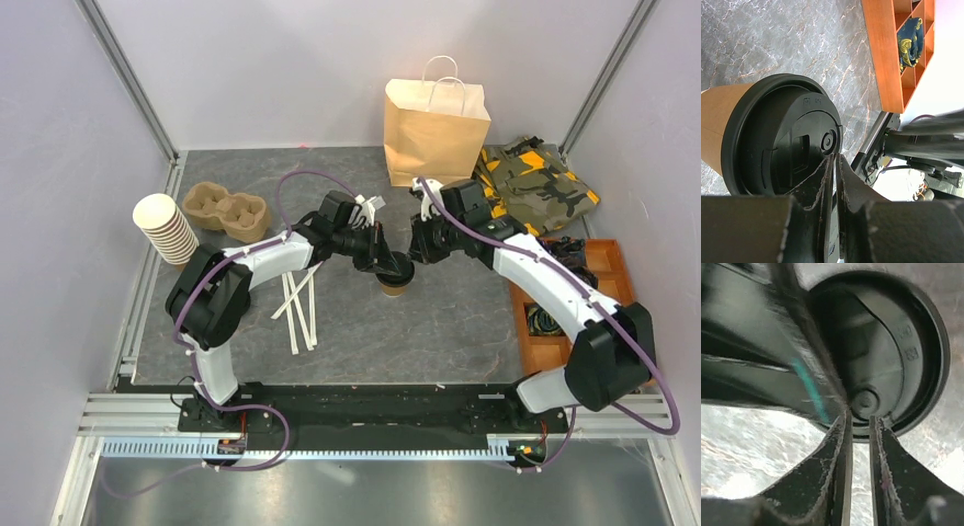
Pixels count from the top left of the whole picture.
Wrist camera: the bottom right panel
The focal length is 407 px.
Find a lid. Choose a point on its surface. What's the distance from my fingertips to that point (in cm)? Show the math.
Where the fingertips would meet: at (860, 426), depth ≈ 14.9 cm
Lid: at (899, 353), depth ≈ 18.6 cm
Forward = object depth − fingertip depth = 18.6 − 14.9 = 3.7 cm
Right of the fingertips ≈ 1.7 cm
Down from the fingertips ≈ -2.8 cm
Straight-line distance = √(forward² + right² + down²) = √(3.7² + 1.7² + (-2.8)²) = 4.9 cm
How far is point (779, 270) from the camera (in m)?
0.14
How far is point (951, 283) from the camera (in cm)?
27.6
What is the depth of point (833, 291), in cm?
19.0
